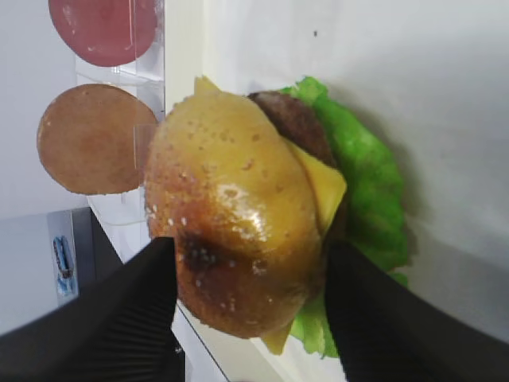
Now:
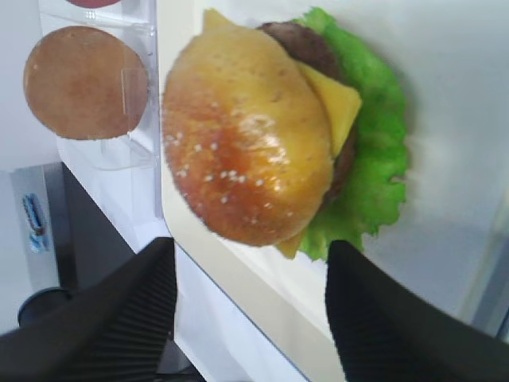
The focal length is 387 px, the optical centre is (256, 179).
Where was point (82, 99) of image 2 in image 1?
[93, 155]
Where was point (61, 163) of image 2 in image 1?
[89, 208]
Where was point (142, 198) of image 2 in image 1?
hidden
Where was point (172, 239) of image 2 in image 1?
on the gripper
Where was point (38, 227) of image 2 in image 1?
[66, 269]
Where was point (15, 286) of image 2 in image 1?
hidden
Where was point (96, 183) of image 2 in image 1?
[116, 231]
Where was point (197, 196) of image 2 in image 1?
hidden
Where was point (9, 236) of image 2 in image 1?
[39, 276]
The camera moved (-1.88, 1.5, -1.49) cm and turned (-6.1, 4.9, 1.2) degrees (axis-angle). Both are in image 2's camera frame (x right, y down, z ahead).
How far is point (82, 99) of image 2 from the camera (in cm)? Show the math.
In image 1: (93, 155)
Lens distortion: small
With the camera's turn undone = (93, 155) rotated by (6.1, -4.9, -1.2) degrees = (49, 115)
Disparity in x = 49 − 82 = -33 px
Pixels from centre = 49 − 256 = -207 px
Depth = (focal length × move right − pixels from centre × move ahead) ÷ disparity = (387 × (-1.88) − (-207) × (-1.49)) ÷ (-33) = (-727.56 − 308.43) ÷ (-33) = -1035.99 ÷ (-33) = 31.4 cm
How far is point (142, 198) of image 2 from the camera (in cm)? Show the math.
In image 1: hidden, so can't triangulate
Depth by eye ≈ 41.9 cm
